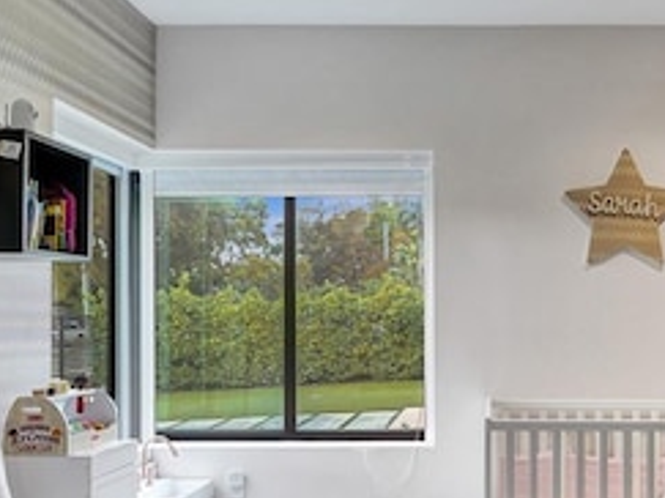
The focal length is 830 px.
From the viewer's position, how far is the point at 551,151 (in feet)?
12.4

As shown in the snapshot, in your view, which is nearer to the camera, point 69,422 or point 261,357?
point 69,422

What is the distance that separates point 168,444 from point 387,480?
1.00 metres

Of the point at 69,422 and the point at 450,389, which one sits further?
the point at 450,389

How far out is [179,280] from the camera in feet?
14.0

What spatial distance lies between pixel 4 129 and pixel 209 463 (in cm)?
196

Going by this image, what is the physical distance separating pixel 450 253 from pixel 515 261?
31 cm

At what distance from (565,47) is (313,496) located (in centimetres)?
238

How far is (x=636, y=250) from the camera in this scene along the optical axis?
3.64 m

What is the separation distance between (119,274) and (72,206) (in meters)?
1.30

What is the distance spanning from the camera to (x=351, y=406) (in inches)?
159

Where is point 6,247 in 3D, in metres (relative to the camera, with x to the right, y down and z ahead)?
(-0.87, 0.01, 2.54)

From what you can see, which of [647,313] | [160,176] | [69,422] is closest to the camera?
[69,422]

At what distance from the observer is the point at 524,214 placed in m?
3.77

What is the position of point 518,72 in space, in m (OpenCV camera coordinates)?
(0.87, -0.81, 3.82)

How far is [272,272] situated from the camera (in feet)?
13.7

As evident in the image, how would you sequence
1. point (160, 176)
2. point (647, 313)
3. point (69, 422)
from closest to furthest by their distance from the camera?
1. point (69, 422)
2. point (647, 313)
3. point (160, 176)

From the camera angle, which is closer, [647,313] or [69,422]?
[69,422]

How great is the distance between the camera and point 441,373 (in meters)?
3.79

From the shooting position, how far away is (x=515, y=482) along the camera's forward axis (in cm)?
322

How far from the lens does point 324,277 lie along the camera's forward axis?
13.5 feet

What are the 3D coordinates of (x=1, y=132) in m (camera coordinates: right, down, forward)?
(-0.89, -0.31, 2.59)

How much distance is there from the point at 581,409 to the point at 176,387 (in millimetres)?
1958
